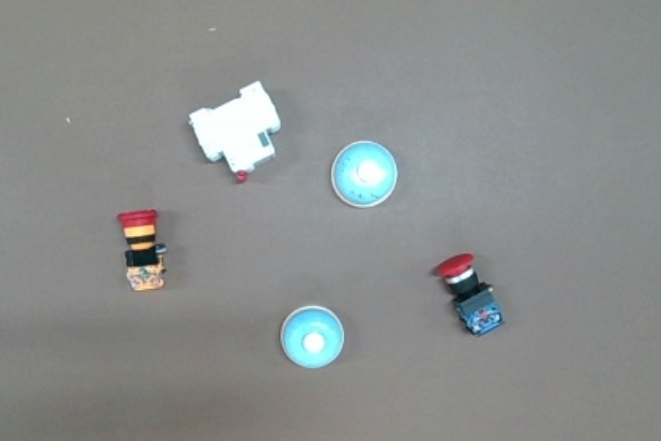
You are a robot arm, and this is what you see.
Question: Is the glossy blue dome-shaped bell at x=362, y=167's width bigger than 2 inches?
Answer: Yes

